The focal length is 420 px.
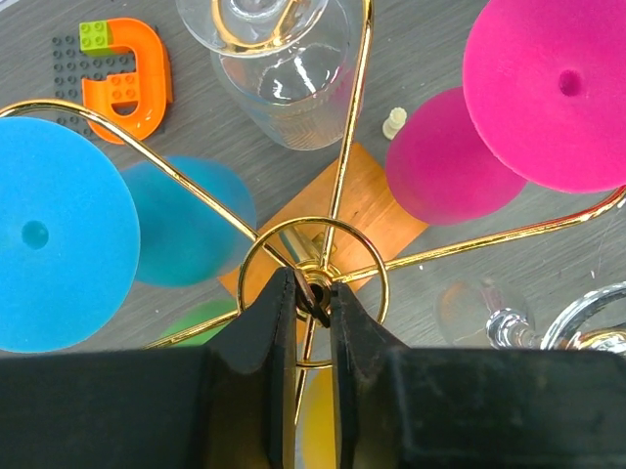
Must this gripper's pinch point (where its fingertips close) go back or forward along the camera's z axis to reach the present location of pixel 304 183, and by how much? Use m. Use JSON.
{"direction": "forward", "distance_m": 0.334}

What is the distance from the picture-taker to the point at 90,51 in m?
0.490

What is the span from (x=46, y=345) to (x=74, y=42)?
0.490 meters

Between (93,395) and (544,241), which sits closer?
(93,395)

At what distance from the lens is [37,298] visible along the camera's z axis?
0.464ft

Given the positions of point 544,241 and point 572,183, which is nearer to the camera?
point 572,183

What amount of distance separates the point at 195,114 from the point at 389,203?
0.249 meters

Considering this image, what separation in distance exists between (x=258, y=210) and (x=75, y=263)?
35.0cm

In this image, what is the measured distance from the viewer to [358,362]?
0.072 metres

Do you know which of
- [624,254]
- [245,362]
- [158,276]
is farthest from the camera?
[624,254]

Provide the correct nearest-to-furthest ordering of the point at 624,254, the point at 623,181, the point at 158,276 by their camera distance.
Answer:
1. the point at 623,181
2. the point at 158,276
3. the point at 624,254

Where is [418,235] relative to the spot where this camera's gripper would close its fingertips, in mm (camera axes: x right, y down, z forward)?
(115, -17, 317)

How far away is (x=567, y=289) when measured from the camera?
451 mm

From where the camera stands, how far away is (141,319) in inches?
19.55

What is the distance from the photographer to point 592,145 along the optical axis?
0.426ft

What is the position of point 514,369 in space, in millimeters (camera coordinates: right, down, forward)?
(16, 11, 33)

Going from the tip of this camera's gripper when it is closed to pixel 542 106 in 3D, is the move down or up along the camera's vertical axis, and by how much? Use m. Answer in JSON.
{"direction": "up", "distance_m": 0.060}

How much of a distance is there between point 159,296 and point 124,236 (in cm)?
38.5

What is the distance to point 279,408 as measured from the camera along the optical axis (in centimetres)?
7.8

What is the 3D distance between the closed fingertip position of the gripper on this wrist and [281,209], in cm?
32.6

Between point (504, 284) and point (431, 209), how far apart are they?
9.90 inches

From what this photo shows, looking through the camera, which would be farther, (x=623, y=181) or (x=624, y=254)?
(x=624, y=254)

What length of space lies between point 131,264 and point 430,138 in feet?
0.517

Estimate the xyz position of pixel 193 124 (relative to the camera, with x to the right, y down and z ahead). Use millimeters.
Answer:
(-140, -129, 498)

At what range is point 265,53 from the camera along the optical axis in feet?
0.502

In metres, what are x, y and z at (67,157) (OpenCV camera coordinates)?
(-0.077, -0.024, 0.136)

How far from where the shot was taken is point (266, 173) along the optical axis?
48.8 centimetres
